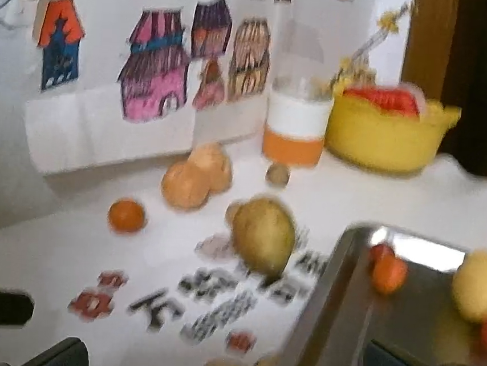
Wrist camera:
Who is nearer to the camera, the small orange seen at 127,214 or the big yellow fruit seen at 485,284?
the big yellow fruit

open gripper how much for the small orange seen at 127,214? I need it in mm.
33 mm

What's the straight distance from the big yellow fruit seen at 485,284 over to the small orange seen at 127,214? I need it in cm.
30.3 cm

